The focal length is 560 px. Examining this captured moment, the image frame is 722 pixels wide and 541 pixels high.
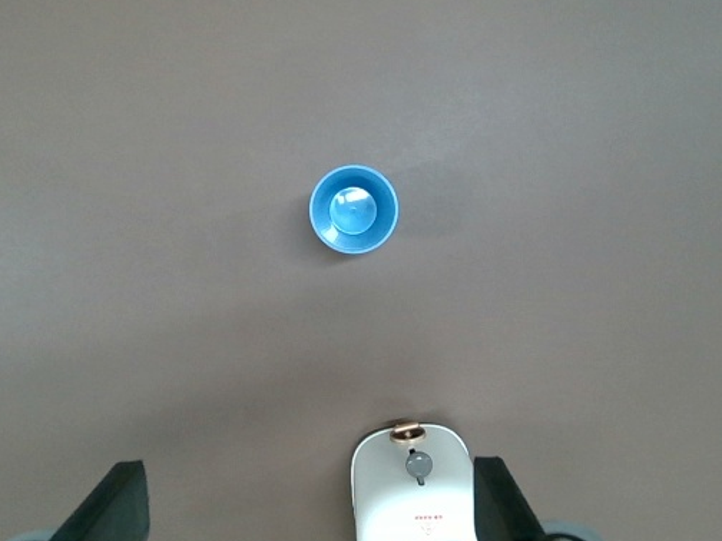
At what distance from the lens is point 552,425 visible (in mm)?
644

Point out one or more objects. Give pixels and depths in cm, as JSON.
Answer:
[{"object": "cream two-slot toaster", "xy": [420, 523], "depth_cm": 47.7}]

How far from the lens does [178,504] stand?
0.654m

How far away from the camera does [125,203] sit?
0.619m

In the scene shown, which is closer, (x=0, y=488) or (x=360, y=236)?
(x=360, y=236)

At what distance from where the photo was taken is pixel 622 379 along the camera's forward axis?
0.639 metres

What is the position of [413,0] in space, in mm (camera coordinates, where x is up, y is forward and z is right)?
(297, 606, 57)

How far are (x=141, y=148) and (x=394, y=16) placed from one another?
12.51 inches

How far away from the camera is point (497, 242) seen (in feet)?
2.061

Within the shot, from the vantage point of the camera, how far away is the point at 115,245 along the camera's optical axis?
24.55 inches

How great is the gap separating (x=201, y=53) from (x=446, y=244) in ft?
1.136

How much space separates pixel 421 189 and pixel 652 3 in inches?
12.53

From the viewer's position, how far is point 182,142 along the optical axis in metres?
0.615

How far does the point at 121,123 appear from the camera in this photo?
2.001ft

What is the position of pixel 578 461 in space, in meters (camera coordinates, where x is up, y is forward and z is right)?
(-0.222, 0.648, 0.252)

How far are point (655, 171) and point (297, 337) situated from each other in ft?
1.455
